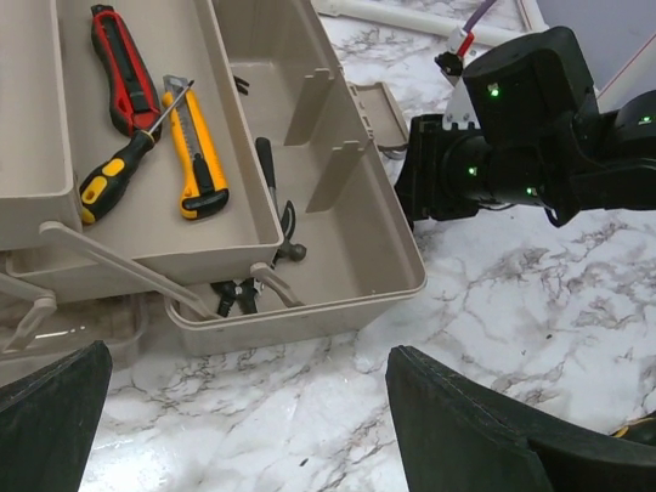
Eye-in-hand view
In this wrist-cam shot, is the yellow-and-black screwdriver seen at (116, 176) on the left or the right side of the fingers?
left

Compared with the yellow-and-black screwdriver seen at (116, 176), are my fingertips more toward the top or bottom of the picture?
bottom

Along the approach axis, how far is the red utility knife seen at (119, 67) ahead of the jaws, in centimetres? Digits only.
31.8

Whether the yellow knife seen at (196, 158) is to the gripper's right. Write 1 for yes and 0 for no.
0

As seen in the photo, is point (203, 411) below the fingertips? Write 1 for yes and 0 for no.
1

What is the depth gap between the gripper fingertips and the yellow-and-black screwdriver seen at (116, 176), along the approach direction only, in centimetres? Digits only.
20.1

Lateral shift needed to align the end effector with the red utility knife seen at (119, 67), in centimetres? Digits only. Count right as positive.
-11.9

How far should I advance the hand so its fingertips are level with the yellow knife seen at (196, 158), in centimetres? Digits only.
23.1

